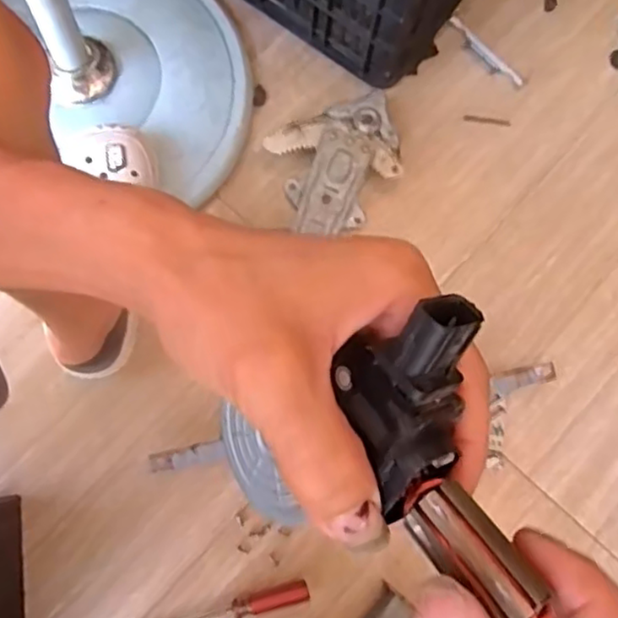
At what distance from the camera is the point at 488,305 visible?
2.615ft

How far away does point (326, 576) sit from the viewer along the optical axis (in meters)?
0.71

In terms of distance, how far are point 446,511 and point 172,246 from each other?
118 mm

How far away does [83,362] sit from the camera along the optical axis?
27.08 inches

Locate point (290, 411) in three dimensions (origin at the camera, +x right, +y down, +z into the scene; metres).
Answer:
(-0.005, 0.029, 0.184)

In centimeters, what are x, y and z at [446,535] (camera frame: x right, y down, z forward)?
(4.0, 6.6, 19.3)

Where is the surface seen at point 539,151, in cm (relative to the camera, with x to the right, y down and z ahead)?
(28.8, -19.7, 82.6)

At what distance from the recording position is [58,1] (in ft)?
2.06

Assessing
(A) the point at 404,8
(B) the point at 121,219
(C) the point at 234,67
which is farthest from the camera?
(C) the point at 234,67

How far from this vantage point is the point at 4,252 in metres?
0.24

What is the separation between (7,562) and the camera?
2.181 ft

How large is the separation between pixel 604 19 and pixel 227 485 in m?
0.76

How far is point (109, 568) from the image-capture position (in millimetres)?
707

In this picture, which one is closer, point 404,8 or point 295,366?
point 295,366

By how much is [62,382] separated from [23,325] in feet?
0.26

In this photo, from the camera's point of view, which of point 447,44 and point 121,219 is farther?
point 447,44

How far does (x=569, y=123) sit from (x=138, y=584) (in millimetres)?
744

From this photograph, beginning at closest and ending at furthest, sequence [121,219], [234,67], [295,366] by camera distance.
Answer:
[295,366]
[121,219]
[234,67]

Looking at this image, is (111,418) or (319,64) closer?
(111,418)

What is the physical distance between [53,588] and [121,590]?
7.0 cm

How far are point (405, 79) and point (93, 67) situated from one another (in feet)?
1.24

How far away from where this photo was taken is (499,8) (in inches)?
33.55

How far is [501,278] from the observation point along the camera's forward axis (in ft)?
2.63
